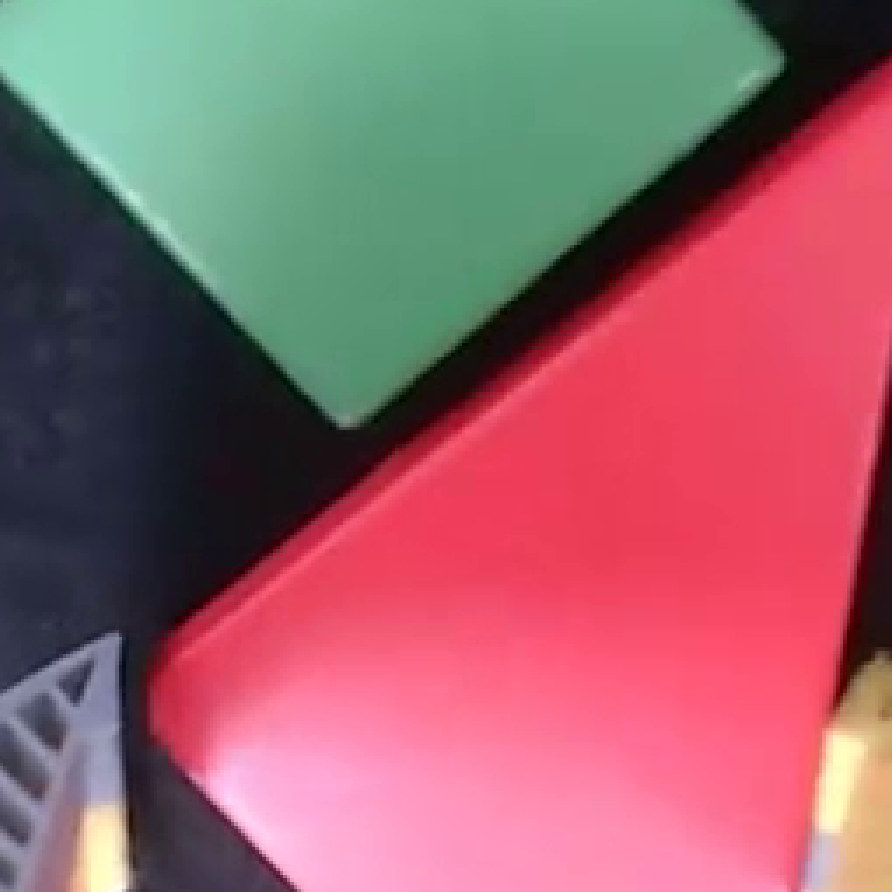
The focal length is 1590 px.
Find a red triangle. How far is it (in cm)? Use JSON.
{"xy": [568, 750], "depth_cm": 11.2}
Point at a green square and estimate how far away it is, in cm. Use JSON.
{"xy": [376, 50], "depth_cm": 9.6}
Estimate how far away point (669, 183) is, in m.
0.106
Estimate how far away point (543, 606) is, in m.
0.108
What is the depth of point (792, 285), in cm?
9.8
